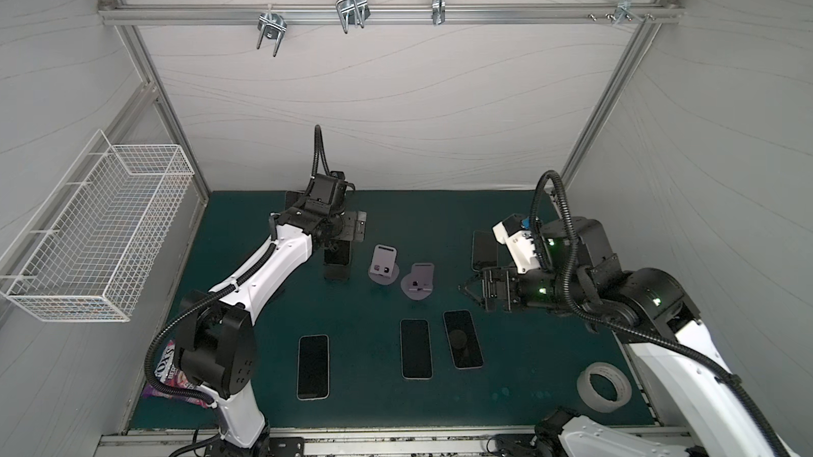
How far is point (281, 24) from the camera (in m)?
0.819
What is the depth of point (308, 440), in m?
0.783
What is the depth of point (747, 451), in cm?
37.7
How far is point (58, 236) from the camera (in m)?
0.638
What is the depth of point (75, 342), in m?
0.708
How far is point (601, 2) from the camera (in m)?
0.834
